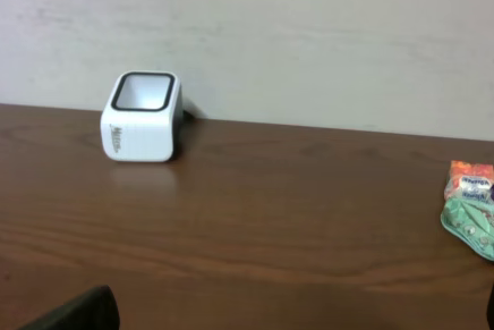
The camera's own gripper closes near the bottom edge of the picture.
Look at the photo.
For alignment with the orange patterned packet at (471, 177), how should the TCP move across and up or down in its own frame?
It's 8.2 in right and 4.2 in down in the gripper's frame.

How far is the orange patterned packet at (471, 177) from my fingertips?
15.9 in away.

